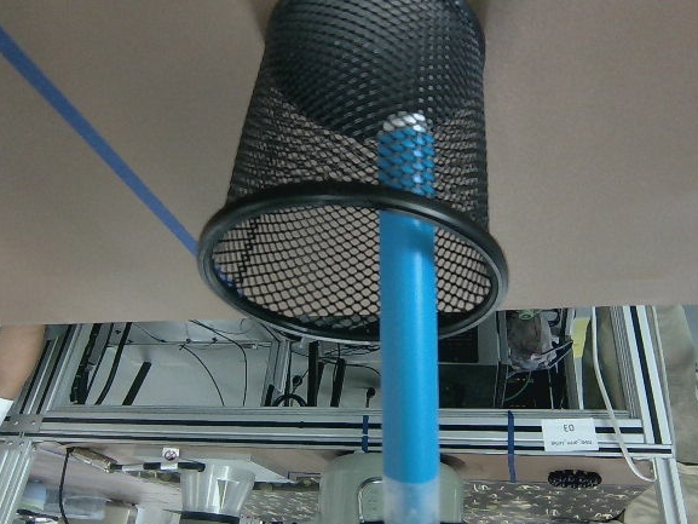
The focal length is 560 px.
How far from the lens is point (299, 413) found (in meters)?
1.034

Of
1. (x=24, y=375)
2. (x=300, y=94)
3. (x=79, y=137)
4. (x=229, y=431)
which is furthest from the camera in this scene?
(x=24, y=375)

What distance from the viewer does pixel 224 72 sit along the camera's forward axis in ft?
0.746

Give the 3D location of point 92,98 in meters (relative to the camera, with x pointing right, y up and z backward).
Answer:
(-0.113, 0.072, -0.248)

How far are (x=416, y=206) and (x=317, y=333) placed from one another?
0.088 m

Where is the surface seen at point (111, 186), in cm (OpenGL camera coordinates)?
(-12.9, 4.1, -30.6)

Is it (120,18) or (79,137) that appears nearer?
(120,18)

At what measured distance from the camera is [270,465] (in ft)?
3.763

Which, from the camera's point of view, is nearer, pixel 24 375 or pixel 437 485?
pixel 437 485

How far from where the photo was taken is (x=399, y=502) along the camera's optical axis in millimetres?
144

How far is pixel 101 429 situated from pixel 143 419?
9.4 cm

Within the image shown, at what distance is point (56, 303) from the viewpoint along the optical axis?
45.0 centimetres

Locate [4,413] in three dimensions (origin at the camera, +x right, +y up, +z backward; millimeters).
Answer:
(-692, -304, -1142)

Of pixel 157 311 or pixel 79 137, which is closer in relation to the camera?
pixel 79 137

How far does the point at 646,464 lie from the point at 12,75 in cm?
97.6

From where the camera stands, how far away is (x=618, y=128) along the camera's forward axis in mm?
235

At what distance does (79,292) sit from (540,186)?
1.123 ft

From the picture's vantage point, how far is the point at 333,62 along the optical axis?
167 millimetres

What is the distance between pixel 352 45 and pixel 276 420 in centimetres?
94.9

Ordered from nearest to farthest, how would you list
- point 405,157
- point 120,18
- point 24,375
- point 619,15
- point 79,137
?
point 405,157 → point 619,15 → point 120,18 → point 79,137 → point 24,375

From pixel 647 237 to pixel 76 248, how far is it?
1.147 ft

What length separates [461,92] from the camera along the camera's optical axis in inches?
6.71

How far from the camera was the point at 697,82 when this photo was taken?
21.0cm
